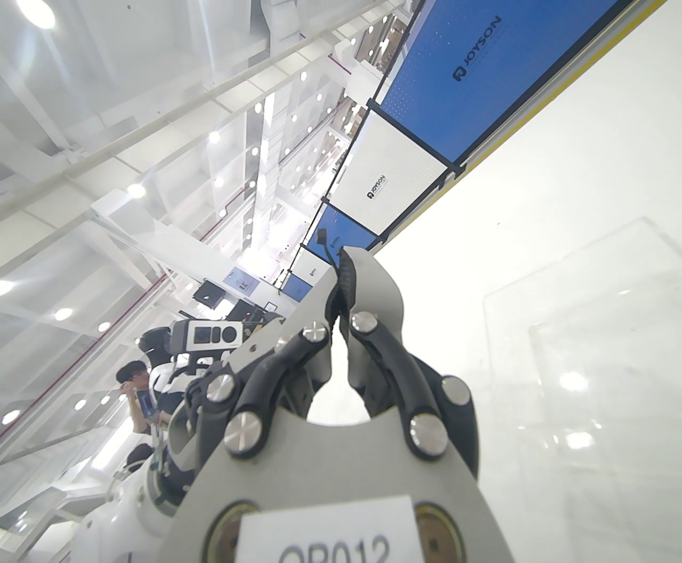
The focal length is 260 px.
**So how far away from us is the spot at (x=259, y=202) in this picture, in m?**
~7.397 m

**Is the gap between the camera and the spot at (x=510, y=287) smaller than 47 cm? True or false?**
true

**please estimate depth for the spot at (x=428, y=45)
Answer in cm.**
~165.1 cm

